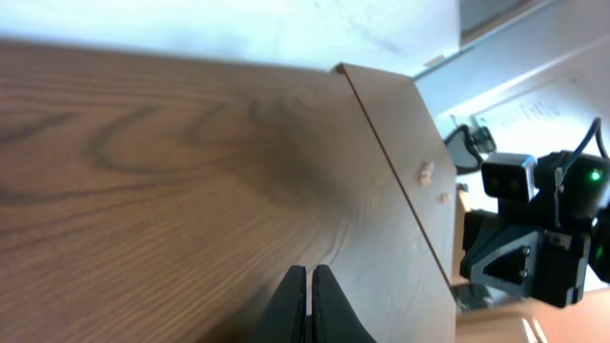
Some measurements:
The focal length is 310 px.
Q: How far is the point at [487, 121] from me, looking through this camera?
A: 126.2 inches
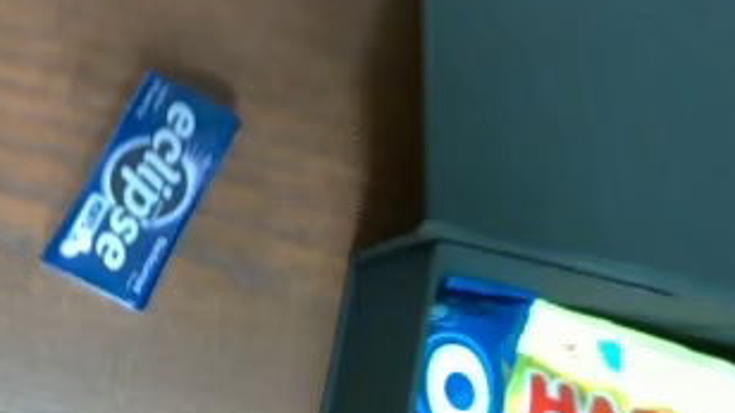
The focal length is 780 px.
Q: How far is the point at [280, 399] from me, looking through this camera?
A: 11.2 inches
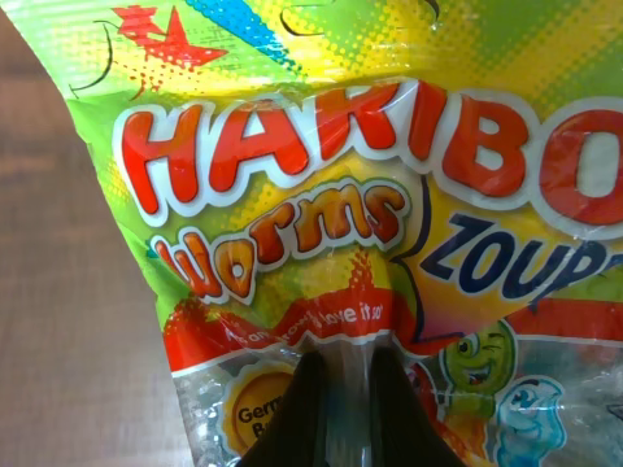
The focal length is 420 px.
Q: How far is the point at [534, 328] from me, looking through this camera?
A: 3.5 inches
